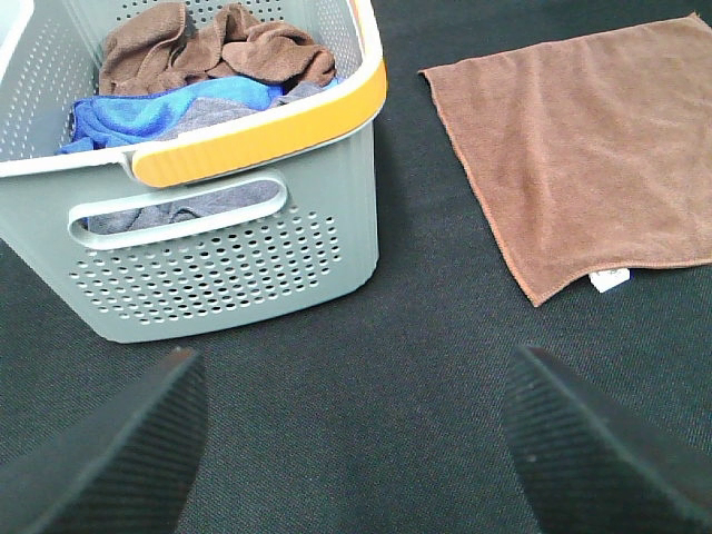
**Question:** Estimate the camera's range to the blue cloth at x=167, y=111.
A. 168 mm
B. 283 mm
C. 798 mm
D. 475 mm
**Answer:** D. 475 mm

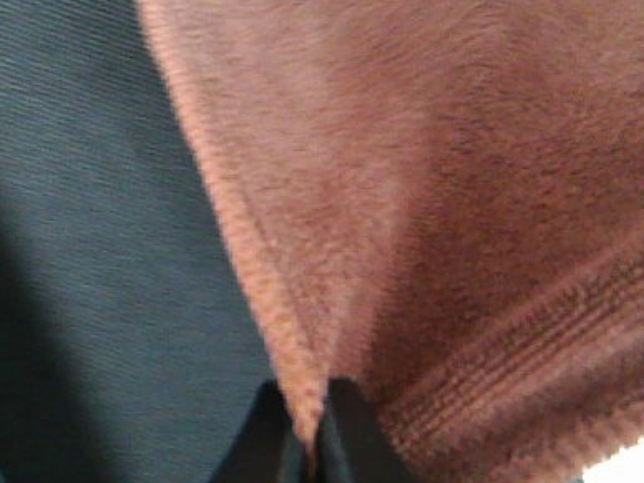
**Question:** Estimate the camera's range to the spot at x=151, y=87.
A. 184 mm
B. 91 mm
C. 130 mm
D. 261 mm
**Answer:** D. 261 mm

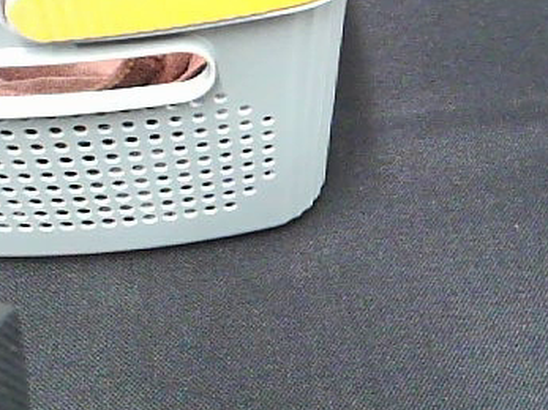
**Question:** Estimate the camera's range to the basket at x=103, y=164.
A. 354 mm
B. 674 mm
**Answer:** A. 354 mm

